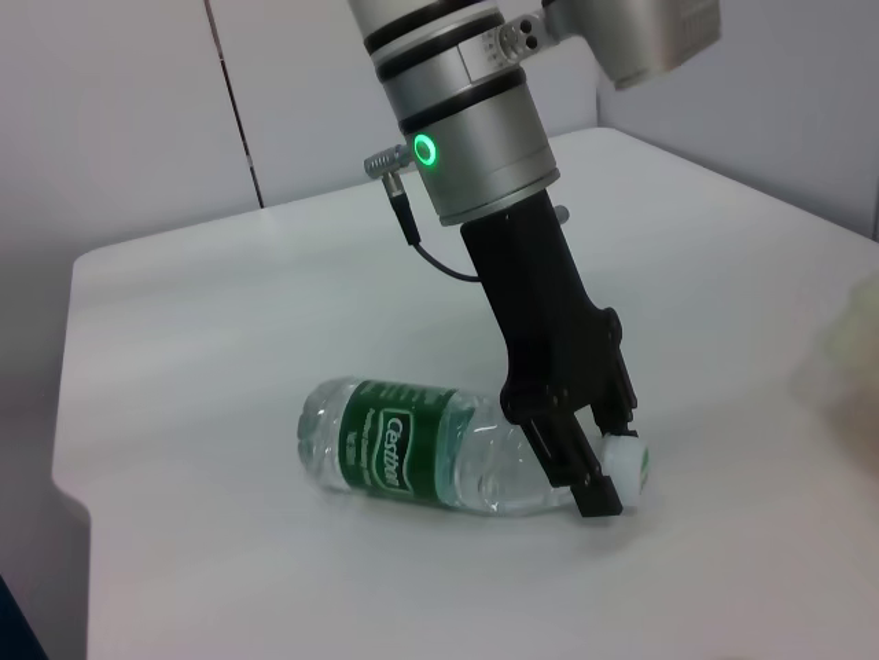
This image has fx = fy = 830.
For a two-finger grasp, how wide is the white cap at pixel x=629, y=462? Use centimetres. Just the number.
2.1
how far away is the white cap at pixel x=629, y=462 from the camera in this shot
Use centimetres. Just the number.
39.6
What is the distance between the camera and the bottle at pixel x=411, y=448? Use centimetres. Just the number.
40.9
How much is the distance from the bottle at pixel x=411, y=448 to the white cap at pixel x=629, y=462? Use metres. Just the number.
0.105
